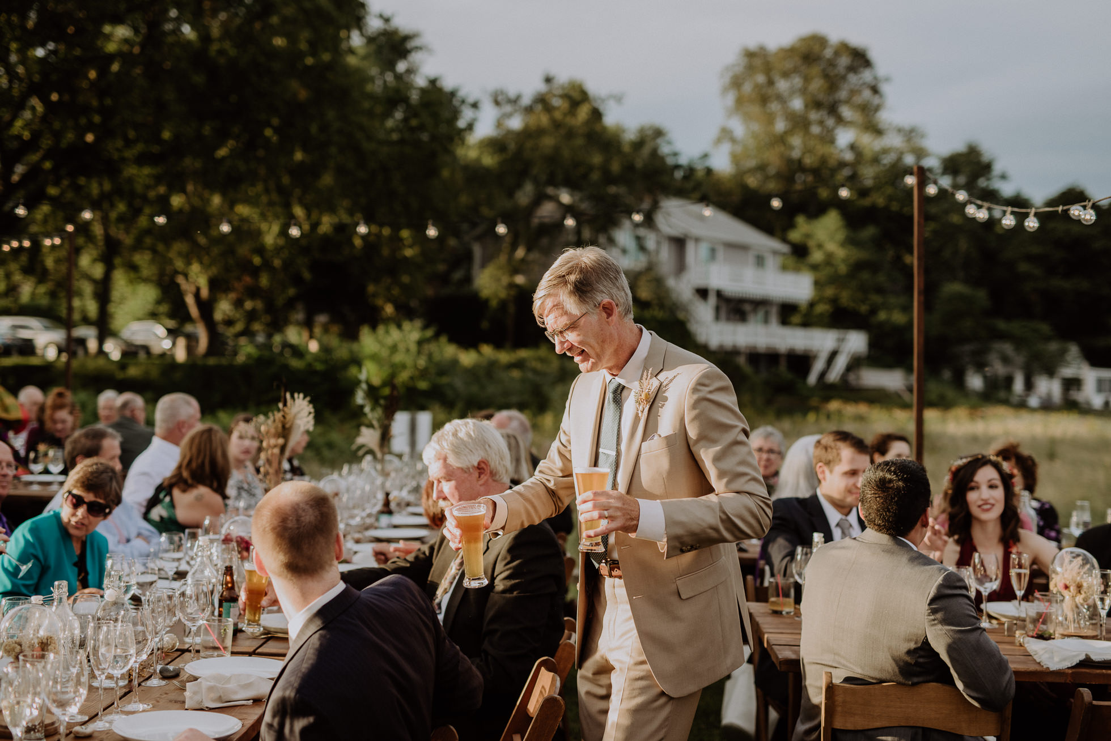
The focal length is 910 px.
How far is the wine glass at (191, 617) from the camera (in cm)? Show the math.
Edge pixels: (193, 581), (193, 660)
Real span ≈ 26.0 cm
Span in the image = 660 − 581 = 79 px
Distance = focal length × real span ÷ span in the image = 910 × 26.0 ÷ 79 = 299.5 cm
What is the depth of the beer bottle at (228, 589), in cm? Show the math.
Edge pixels: (228, 564), (228, 618)
Real span ≈ 21.6 cm
Span in the image = 618 − 564 = 54 px
Distance = focal length × real span ÷ span in the image = 910 × 21.6 ÷ 54 = 364.0 cm
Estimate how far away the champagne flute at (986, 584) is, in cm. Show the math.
Edge pixels: (973, 554), (987, 627)
Real span ≈ 31.9 cm
Span in the image = √((987 − 973)² + (627 − 554)²) = 74 px
Distance = focal length × real span ÷ span in the image = 910 × 31.9 ÷ 74 = 392.3 cm
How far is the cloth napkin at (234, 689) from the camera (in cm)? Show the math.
Edge pixels: (185, 692), (270, 687)
Real span ≈ 24.1 cm
Span in the image = √((270 − 185)² + (692 − 687)²) = 85 px
Distance = focal length × real span ÷ span in the image = 910 × 24.1 ÷ 85 = 258.0 cm
